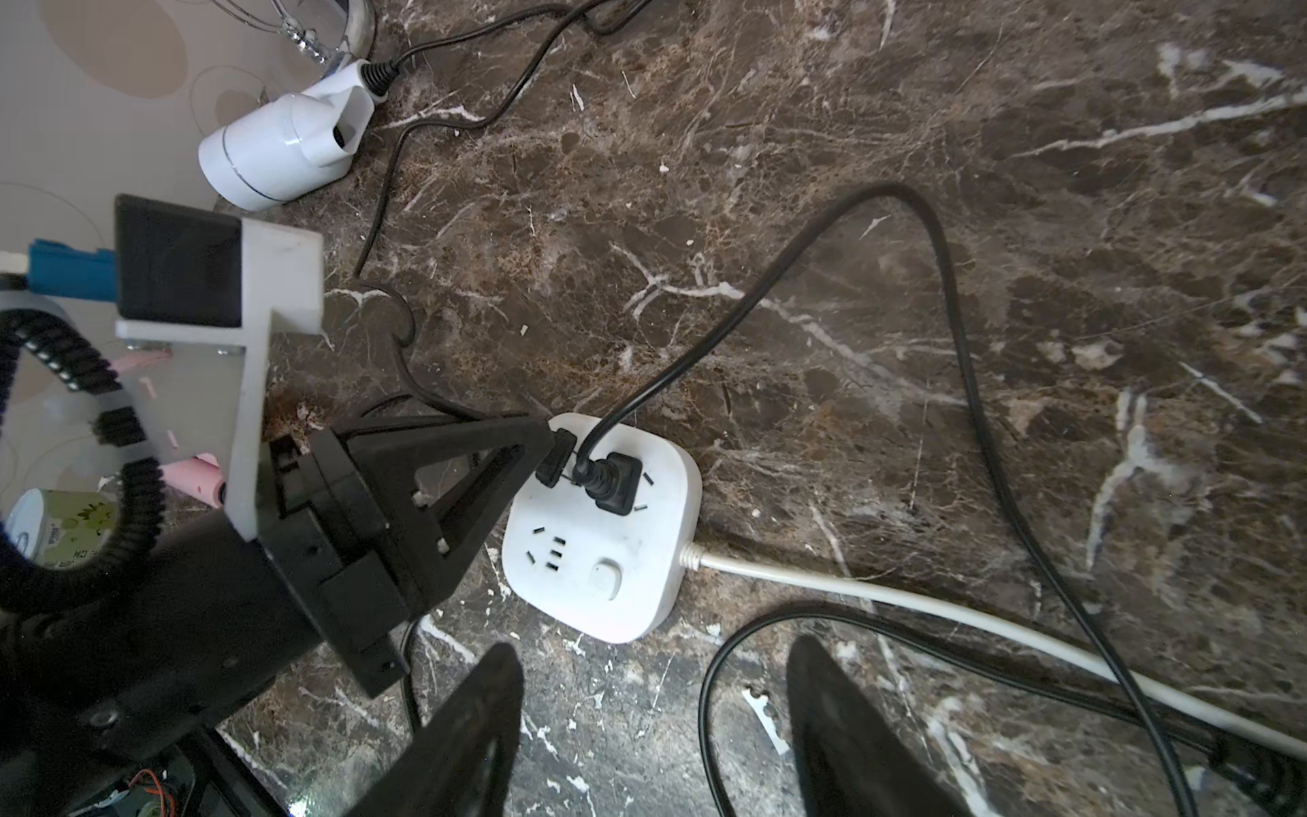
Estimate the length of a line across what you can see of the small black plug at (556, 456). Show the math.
Physical size: about 2.7 cm
Edge pixels: (544, 484), (569, 431)
Size in pixels = sqrt((569 - 544)^2 + (484 - 431)^2) = 59 px
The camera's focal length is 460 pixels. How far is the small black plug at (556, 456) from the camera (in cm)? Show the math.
Depth = focal length * physical size / size in pixels = 460 * 2.7 / 59 = 21.1 cm
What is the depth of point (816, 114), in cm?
26.7
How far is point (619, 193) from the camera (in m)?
0.310
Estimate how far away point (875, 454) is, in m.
0.220
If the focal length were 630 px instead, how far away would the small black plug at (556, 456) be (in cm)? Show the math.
Depth = focal length * physical size / size in pixels = 630 * 2.7 / 59 = 28.8 cm
